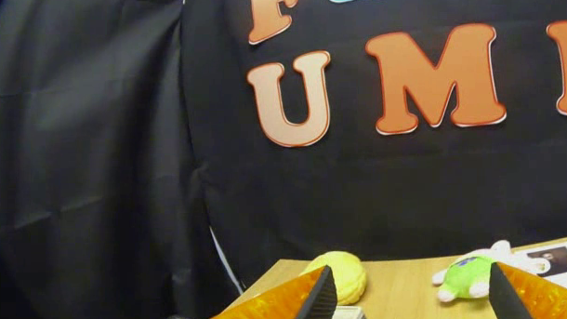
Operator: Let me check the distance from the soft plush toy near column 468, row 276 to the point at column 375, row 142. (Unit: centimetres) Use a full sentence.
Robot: Measured point to point, the soft plush toy near column 468, row 276 and the point at column 375, row 142 are 48.2 cm apart.
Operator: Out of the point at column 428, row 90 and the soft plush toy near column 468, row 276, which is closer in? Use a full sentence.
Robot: Depth-wise, of the point at column 428, row 90 and the soft plush toy near column 468, row 276, the nearer is the soft plush toy near column 468, row 276.
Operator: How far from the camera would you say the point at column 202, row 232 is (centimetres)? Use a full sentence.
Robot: In camera coordinates, the point at column 202, row 232 has a depth of 108.6 cm.
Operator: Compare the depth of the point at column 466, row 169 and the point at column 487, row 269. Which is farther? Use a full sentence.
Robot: Of the point at column 466, row 169 and the point at column 487, row 269, the more remote from the camera is the point at column 466, row 169.
